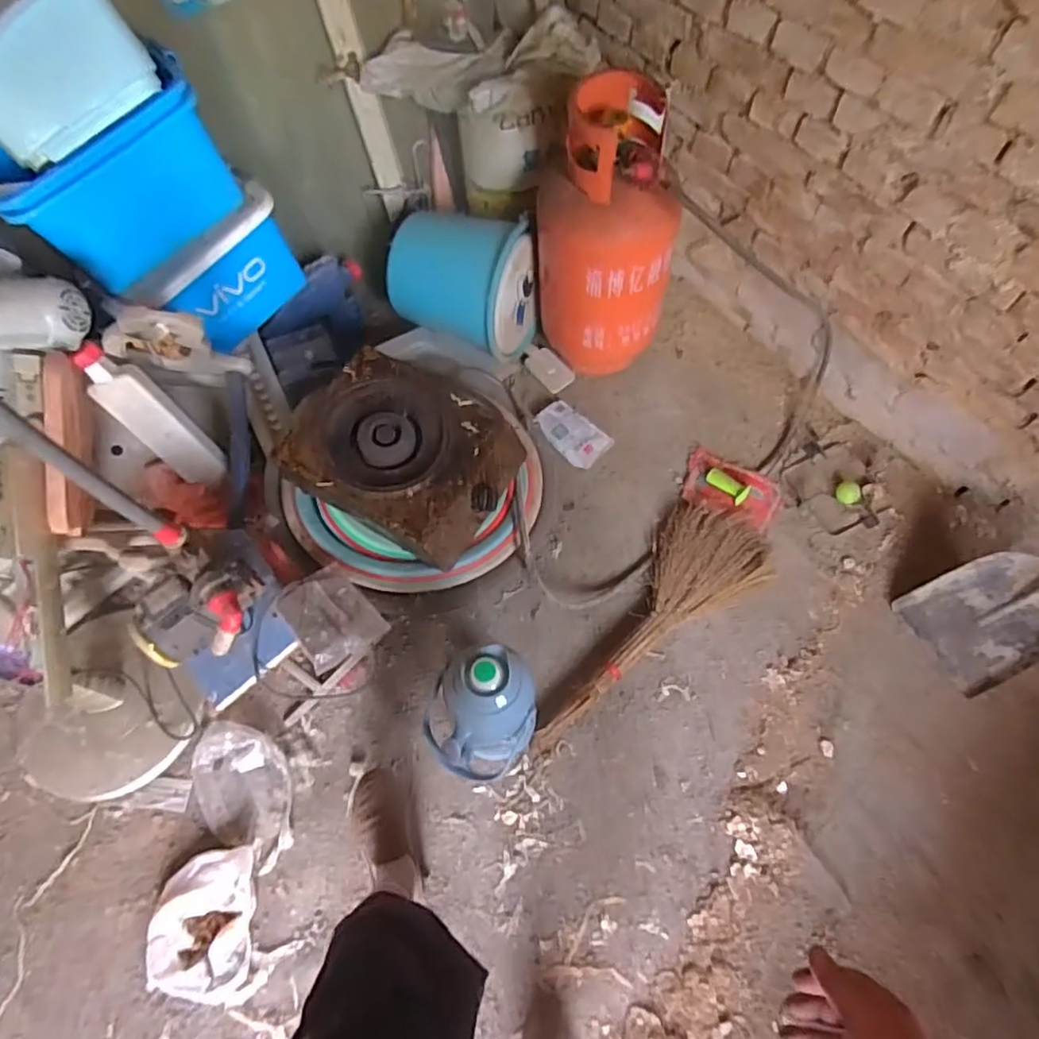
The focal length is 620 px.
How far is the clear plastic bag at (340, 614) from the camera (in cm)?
106.9
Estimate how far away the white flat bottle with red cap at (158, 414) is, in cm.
117.5
